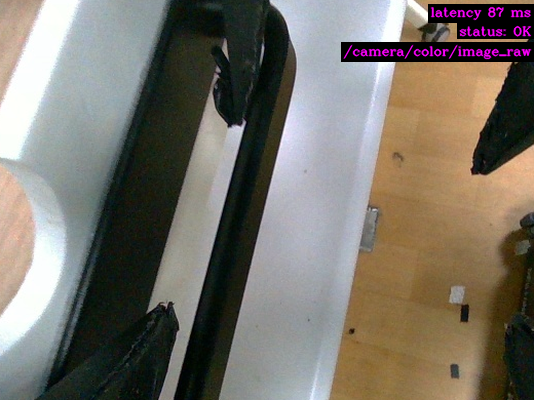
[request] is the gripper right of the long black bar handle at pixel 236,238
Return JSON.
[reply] {"answer": true}
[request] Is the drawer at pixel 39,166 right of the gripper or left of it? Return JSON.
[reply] {"answer": "left"}
